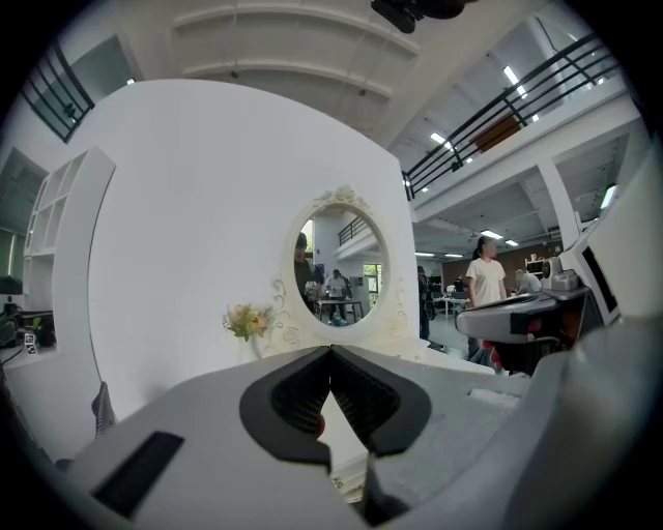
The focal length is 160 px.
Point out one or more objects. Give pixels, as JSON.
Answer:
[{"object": "mirror", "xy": [338, 267]}]

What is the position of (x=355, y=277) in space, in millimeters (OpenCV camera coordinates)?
(115, 61, 729)

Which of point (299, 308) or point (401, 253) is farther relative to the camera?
point (401, 253)

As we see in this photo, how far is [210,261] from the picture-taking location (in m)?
0.537

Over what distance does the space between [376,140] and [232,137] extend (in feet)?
15.170

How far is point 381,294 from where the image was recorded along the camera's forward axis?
2.461 ft

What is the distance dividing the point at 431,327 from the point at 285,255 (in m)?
5.011

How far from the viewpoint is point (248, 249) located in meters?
0.576

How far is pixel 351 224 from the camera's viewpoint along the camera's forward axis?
76.1 cm

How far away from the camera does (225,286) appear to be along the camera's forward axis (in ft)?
1.781

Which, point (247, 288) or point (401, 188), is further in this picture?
point (401, 188)

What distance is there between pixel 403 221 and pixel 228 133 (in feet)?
3.677

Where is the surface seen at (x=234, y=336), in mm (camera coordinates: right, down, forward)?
(-377, 282, 523)

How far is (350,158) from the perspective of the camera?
796 mm

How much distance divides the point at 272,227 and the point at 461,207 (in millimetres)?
3035

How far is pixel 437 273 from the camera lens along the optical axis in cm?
546.8

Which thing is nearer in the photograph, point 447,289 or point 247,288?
point 247,288

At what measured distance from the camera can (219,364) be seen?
0.501m
